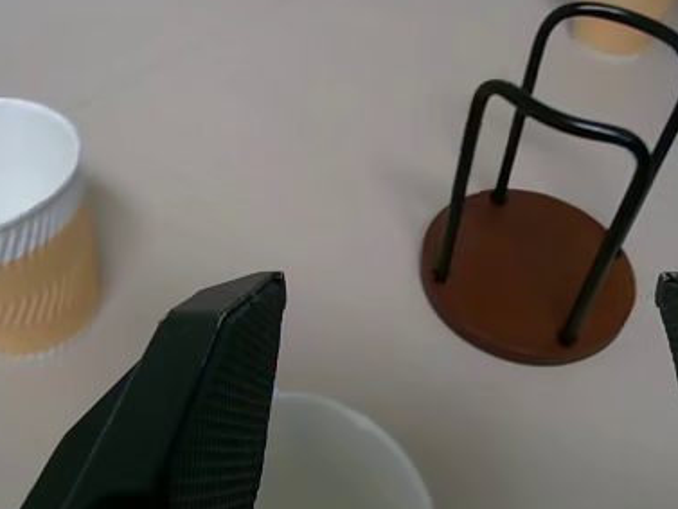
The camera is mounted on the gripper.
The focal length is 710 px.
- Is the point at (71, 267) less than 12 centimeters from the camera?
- No
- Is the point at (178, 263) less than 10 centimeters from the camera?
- No
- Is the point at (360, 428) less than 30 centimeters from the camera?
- Yes
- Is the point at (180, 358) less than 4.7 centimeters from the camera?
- No
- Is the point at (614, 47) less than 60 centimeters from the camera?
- Yes
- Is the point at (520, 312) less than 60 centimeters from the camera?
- Yes
